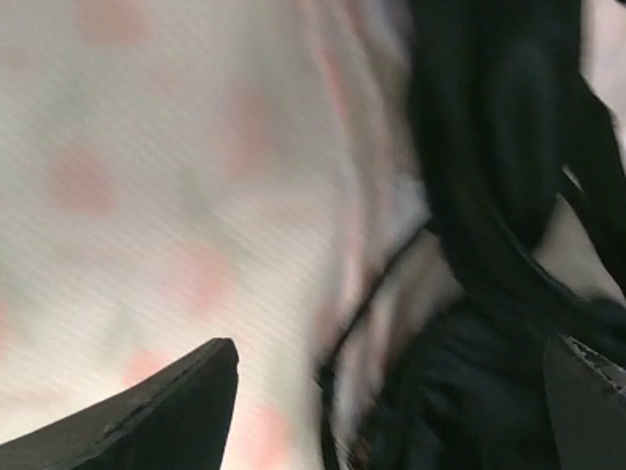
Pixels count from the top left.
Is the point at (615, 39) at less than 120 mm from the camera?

no

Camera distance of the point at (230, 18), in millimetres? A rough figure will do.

199 mm

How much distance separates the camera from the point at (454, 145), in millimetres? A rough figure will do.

212 mm

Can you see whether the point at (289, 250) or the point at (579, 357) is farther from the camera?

the point at (289, 250)

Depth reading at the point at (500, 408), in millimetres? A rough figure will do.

230 mm

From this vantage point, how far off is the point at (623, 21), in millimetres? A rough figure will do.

242 mm

